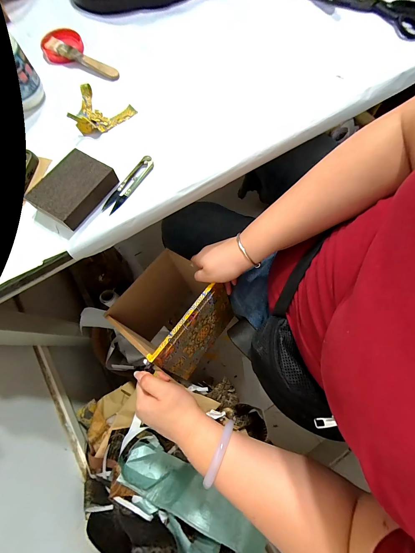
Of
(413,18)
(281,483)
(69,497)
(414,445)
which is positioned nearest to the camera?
(414,445)

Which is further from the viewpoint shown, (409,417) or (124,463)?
(124,463)

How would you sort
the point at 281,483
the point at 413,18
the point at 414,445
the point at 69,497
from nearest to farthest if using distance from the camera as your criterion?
1. the point at 414,445
2. the point at 281,483
3. the point at 413,18
4. the point at 69,497

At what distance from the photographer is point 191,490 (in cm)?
46.3

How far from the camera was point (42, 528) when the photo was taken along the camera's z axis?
43.2 centimetres

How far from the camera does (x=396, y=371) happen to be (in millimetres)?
150

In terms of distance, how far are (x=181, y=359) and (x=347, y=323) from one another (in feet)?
1.057

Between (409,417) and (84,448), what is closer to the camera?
(409,417)

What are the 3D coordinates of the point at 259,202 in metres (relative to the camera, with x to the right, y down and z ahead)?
(0.244, -0.347, 1.098)

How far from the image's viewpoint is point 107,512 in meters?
0.468

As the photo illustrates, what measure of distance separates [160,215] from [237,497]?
1.261 feet

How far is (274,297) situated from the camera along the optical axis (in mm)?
394

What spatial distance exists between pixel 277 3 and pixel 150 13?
0.271 m

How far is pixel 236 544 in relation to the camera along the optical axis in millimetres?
411

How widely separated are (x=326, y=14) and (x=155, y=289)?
0.628m

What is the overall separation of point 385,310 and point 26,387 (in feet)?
2.105

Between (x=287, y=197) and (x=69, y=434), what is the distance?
65.3 centimetres

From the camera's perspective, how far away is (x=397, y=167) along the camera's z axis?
0.268 meters

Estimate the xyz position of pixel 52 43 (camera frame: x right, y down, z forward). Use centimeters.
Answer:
(-26.5, -40.1, 40.2)

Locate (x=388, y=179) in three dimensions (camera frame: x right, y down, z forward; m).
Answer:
(0.213, -0.115, 0.276)

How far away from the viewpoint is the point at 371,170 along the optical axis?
0.899 ft

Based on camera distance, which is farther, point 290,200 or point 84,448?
point 84,448

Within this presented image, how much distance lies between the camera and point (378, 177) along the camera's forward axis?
0.908 feet
